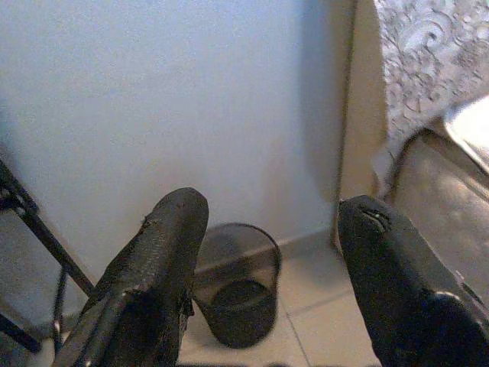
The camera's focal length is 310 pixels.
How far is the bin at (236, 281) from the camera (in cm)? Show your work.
True span ≈ 33.0 cm
Endpoints: (231, 347), (241, 223)
Span in the image = √((241 − 231)² + (347 − 223)²) = 124 px
Depth = focal length × true span / span in the image = 310 × 33.0 / 124 = 82.5 cm
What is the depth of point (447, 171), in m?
0.533
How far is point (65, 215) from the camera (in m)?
0.714
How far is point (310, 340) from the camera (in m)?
0.821
